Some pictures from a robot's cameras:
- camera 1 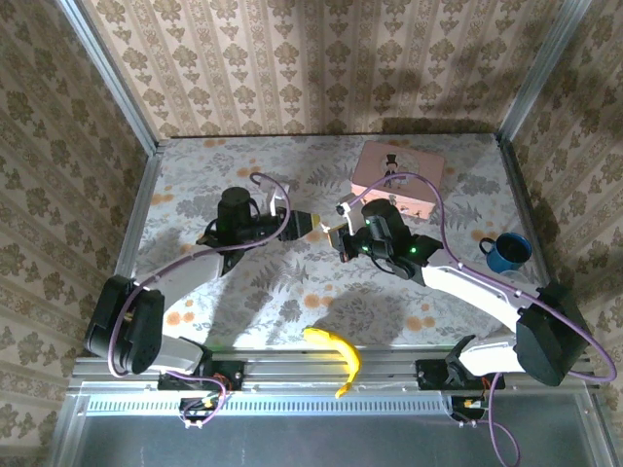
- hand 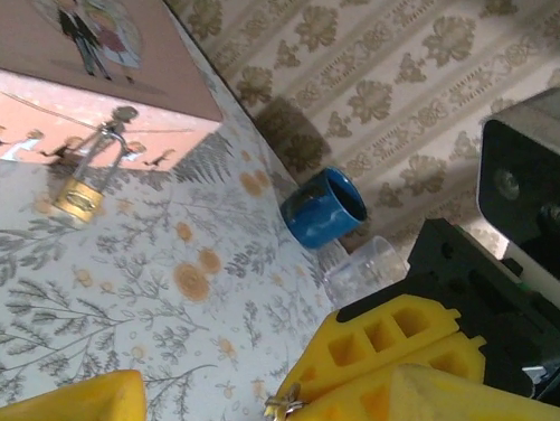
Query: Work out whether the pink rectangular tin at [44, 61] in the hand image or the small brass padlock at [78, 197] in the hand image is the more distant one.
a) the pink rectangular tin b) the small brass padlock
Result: b
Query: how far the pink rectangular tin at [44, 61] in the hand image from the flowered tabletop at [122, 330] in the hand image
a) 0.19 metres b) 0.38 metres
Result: a
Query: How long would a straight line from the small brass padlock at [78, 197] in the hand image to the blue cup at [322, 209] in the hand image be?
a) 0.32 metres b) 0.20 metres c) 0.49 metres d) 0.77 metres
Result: a
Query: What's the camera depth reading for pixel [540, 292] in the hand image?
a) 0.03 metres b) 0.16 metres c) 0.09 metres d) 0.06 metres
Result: b
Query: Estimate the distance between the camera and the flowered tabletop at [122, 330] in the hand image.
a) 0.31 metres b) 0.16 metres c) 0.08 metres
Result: a
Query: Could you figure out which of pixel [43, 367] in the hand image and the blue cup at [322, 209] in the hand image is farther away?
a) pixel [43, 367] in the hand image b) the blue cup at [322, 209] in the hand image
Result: b
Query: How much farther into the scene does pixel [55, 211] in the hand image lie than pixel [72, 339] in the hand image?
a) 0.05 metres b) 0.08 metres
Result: a
